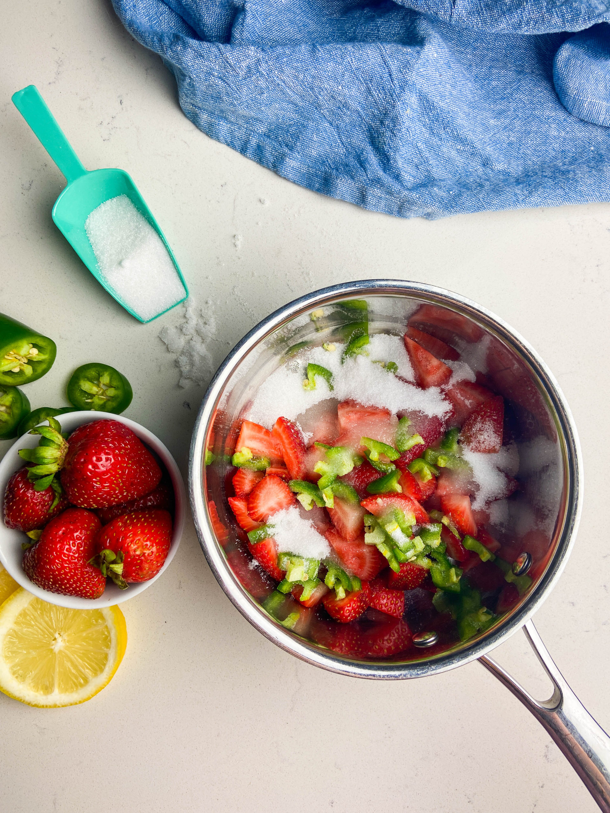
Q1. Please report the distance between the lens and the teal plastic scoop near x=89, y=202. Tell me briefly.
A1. 384 mm from the camera.

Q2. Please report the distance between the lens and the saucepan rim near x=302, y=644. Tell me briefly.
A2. 321 mm from the camera.

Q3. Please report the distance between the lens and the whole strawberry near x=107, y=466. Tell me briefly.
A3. 323 mm from the camera.

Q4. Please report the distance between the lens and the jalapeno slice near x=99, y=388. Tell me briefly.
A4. 377 mm from the camera.

